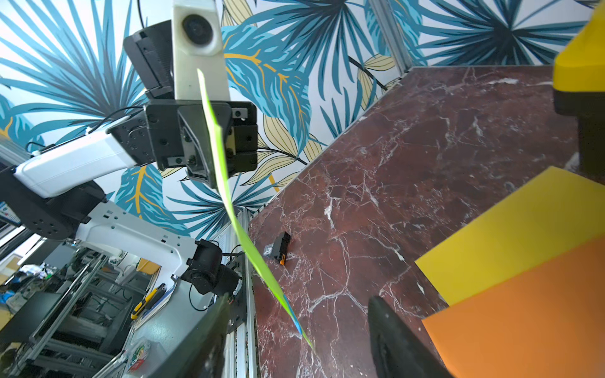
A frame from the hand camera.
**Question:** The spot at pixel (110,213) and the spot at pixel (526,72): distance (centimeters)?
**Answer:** 81.3 cm

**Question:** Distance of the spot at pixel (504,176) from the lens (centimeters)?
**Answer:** 31.0 cm

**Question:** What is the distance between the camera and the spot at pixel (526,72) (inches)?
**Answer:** 15.4 in

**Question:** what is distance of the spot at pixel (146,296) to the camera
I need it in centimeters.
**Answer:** 82.0 cm

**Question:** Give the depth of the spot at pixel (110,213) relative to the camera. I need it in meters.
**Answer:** 0.398 m

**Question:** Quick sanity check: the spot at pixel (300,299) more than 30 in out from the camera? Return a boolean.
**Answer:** false

